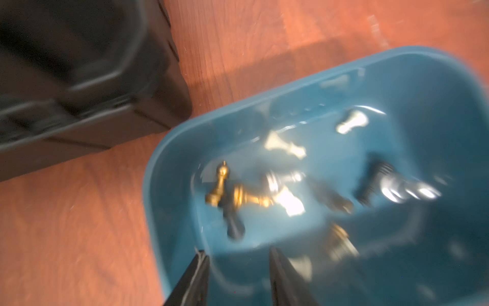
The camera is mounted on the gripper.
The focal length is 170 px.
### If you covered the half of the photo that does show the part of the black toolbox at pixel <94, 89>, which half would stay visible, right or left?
Right.

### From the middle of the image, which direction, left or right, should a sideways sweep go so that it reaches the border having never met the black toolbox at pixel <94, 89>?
Right.

